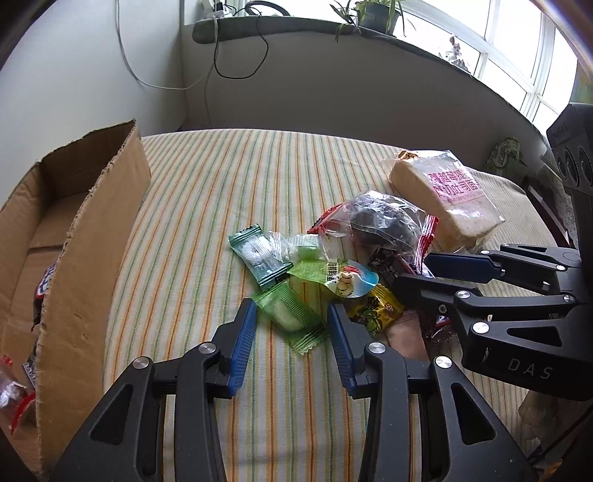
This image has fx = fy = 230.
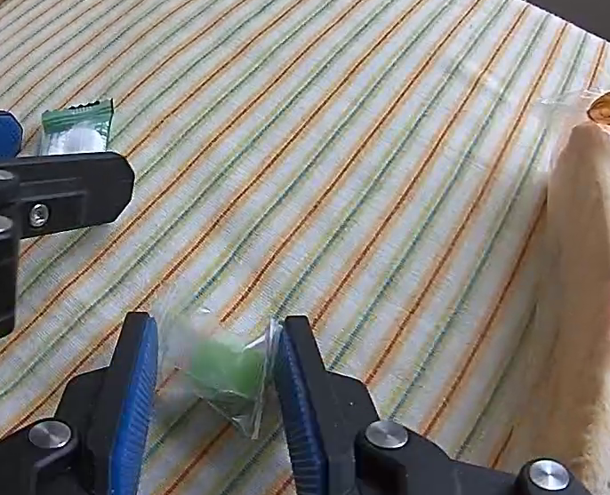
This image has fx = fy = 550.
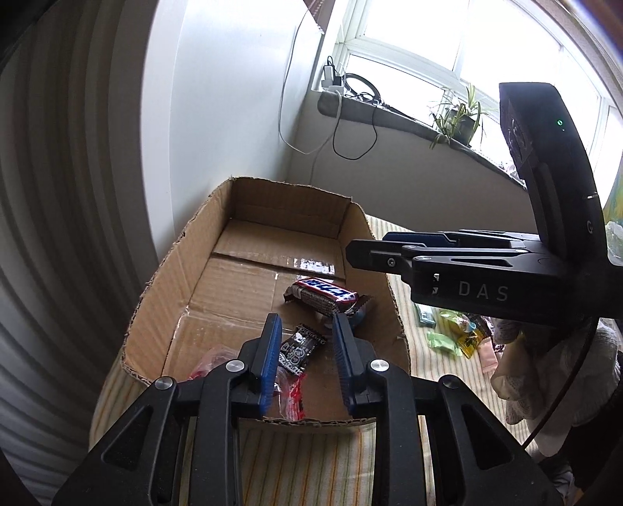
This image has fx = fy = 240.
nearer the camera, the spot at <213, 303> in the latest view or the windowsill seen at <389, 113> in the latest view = the spot at <213, 303> in the latest view
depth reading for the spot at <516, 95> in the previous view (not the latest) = 173 mm
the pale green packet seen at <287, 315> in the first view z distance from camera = 116 mm
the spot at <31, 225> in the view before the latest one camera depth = 106 mm
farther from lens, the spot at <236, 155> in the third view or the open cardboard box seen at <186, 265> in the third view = the spot at <236, 155> in the third view
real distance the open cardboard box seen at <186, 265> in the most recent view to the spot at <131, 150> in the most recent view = 104 mm
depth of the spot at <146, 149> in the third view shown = 125 mm
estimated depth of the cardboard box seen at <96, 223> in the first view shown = 90 mm
